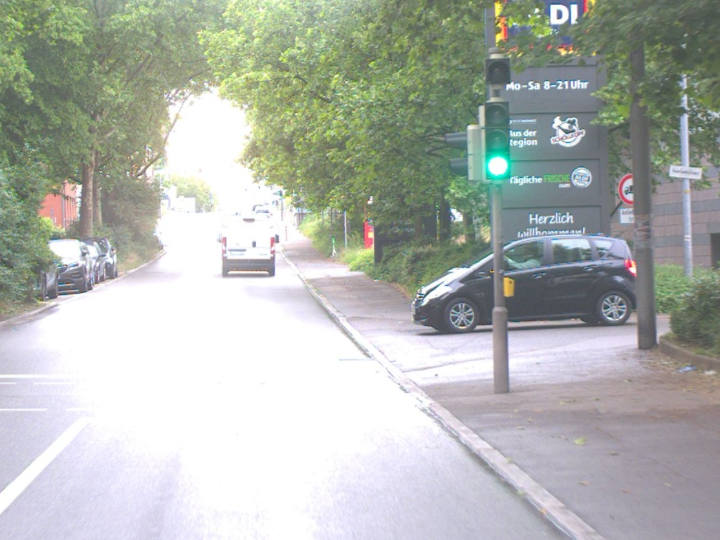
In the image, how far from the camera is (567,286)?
36.8m

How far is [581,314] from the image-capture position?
36777 millimetres

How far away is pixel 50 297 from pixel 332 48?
903 centimetres

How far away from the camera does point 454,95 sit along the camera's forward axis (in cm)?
4466

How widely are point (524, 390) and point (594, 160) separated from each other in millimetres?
21015

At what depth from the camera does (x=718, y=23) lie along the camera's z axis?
2345 cm

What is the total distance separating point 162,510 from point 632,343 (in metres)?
18.1

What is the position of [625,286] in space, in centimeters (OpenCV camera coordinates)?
(438, 27, 3683)

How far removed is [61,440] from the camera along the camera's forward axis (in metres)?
17.5

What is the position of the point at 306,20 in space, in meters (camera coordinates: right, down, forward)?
(-1.40, -6.43, 57.56)

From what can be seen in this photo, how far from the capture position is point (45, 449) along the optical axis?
16.9 meters

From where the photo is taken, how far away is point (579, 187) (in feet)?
144

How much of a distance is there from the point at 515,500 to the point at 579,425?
504 centimetres

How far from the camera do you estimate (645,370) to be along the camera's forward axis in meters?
25.6

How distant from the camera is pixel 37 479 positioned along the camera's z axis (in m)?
14.8

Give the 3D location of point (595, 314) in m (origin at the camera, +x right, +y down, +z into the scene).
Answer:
(3.89, 0.73, 36.79)
